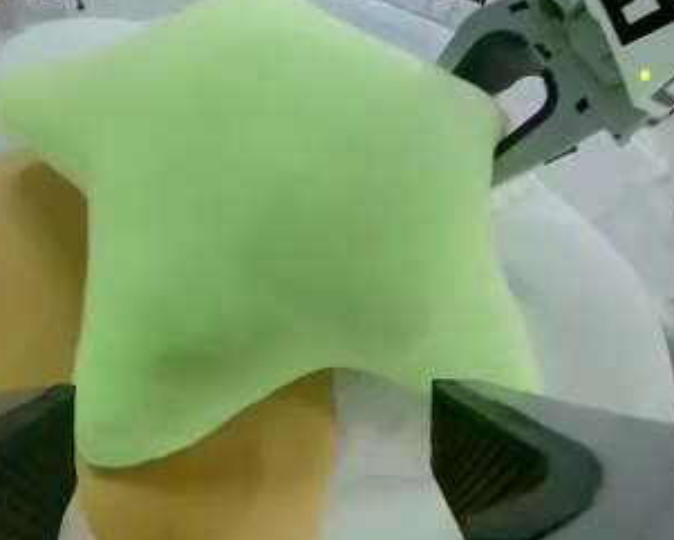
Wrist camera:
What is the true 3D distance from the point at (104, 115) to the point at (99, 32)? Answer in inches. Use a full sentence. The point at (99, 32) lies at a distance from the point at (104, 115) of about 10.4 in.
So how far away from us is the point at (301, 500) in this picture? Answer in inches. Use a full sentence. The camera sees the point at (301, 500) at a depth of 6.7 in.
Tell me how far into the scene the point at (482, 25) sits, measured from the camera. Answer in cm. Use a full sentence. The depth of the point at (482, 25) is 18.5 cm.
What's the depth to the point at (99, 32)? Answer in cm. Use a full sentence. The point at (99, 32) is at a depth of 24.4 cm.
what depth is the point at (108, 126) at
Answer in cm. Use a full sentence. The point at (108, 126) sits 11.5 cm from the camera.
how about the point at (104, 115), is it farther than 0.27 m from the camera No.
